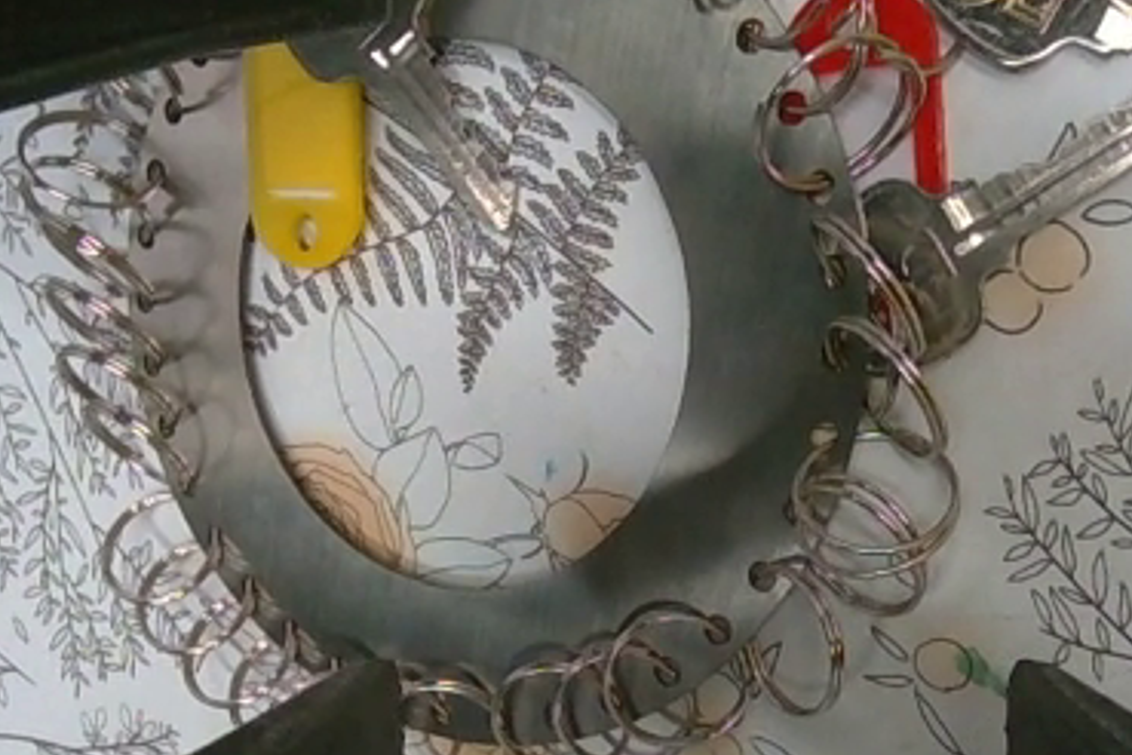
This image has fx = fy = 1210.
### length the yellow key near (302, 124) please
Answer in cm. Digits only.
3.1

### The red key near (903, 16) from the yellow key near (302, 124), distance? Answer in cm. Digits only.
9.7

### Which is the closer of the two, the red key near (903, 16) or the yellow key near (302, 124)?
red key

